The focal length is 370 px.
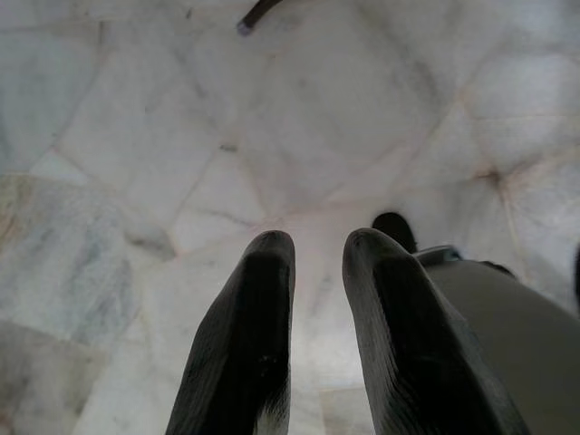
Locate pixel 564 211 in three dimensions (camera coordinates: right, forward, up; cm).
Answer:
(44.1, 60.5, 1.0)

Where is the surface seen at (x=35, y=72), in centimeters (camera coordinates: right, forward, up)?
(-59.6, 85.6, 33.4)

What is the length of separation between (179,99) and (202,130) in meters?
0.084

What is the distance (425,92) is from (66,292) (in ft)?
2.708

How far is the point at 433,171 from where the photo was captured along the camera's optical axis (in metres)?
0.641

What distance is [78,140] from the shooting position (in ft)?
2.679

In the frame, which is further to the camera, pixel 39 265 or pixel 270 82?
pixel 39 265

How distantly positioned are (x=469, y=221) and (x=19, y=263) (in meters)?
0.939

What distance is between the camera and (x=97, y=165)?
79.4cm

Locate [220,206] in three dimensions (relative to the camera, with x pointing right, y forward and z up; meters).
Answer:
(-0.140, 0.714, 0.021)

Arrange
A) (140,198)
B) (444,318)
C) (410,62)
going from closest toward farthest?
(444,318)
(410,62)
(140,198)

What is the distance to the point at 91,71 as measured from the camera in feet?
2.703

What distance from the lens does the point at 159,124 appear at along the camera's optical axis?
2.472 ft

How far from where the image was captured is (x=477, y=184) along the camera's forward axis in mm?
630

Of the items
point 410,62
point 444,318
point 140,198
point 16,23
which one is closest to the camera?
point 444,318

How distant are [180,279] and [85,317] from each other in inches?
9.57

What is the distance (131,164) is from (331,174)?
0.415m

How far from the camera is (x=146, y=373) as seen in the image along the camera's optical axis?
753 mm

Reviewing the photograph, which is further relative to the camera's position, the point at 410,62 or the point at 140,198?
the point at 140,198

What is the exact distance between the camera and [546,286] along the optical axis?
1.992 feet

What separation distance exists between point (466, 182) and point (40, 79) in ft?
3.088

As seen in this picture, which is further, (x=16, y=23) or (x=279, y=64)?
(x=16, y=23)

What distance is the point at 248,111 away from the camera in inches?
27.70
